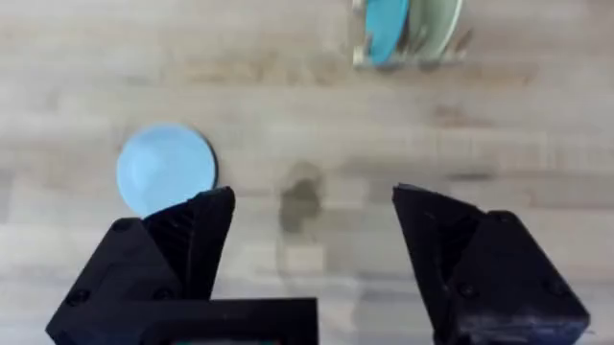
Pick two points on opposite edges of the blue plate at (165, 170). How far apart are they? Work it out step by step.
Actual size ≈ 11.8 cm
Edge pixels: (117, 183), (211, 146)
Apparent size = √((211 - 117)² + (183 - 146)²) = 101 px
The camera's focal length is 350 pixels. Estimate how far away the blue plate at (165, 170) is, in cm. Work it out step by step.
Depth = focal length × actual size / apparent size = 350 × 11.8 / 101 = 40.9 cm
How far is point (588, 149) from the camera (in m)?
0.396
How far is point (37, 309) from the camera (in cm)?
40.8
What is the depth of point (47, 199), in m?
0.414
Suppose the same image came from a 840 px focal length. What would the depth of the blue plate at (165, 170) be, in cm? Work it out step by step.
Depth = focal length × actual size / apparent size = 840 × 11.8 / 101 = 98.1 cm
